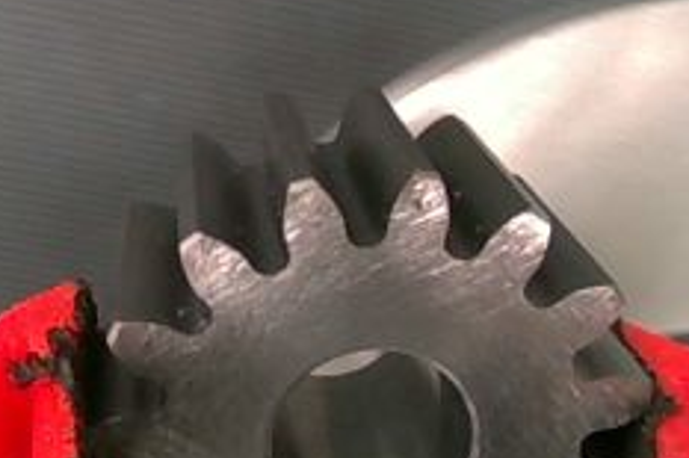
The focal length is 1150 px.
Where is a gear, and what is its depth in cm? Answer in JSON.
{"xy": [344, 285], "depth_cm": 8.1}
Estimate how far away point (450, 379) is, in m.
0.086
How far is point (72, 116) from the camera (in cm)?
13.3
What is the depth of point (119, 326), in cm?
8.1
